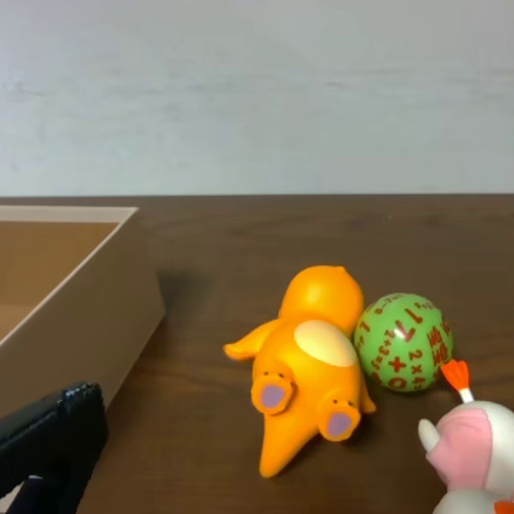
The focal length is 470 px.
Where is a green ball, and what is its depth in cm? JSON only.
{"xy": [403, 336], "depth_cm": 28.3}
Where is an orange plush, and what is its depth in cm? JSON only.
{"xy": [311, 400], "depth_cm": 24.3}
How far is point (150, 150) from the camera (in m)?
0.61
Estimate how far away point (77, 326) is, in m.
0.28
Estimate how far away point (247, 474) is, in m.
0.27
